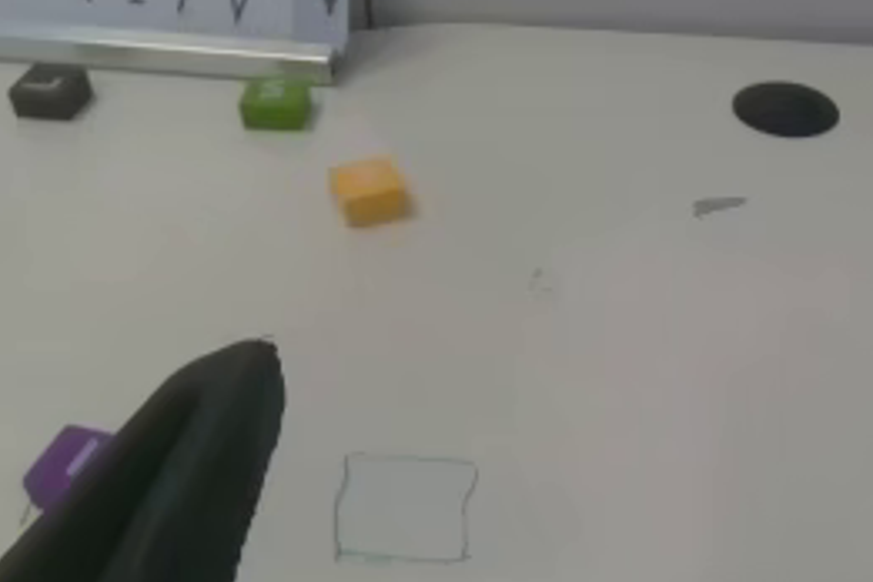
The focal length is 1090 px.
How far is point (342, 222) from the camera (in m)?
0.52
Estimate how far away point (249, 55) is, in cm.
59.5
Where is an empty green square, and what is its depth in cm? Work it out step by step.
Pixel: (409, 510)
Opposite edges: (335, 506), (466, 511)
Size in the image = √((466 - 335)² + (511 - 506)²) = 131 px
Real size ≈ 4.8 cm
Distance from the camera = focal length · real size / size in the image = 1090 · 4.8 / 131 = 39.9 cm
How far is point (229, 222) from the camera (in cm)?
51.4
